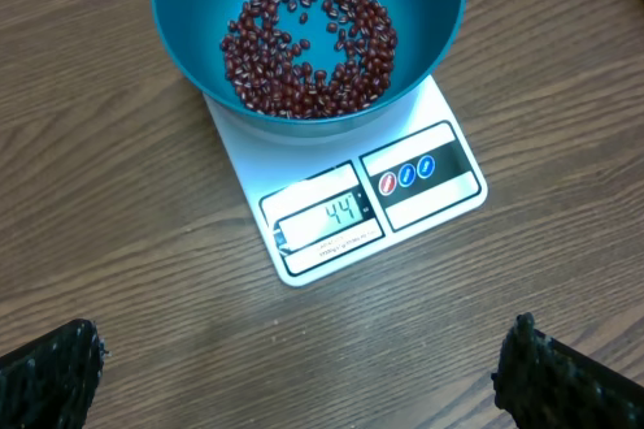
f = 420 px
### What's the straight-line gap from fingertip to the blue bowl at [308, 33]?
0.237 m

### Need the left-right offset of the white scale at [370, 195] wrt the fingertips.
0.043 m to the right

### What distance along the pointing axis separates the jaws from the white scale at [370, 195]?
0.181 m

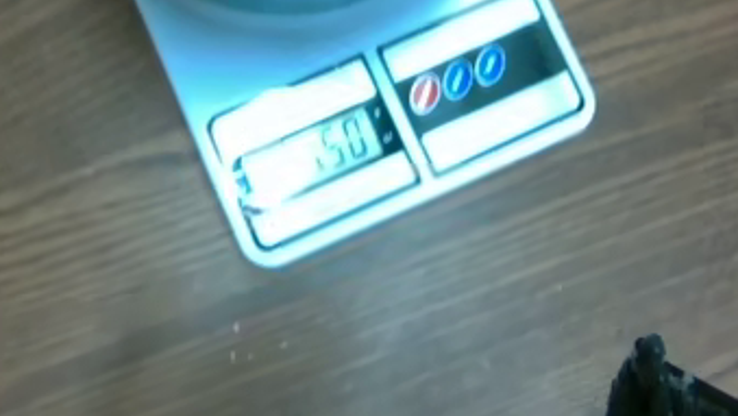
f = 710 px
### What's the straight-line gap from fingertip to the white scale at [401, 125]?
0.192 m

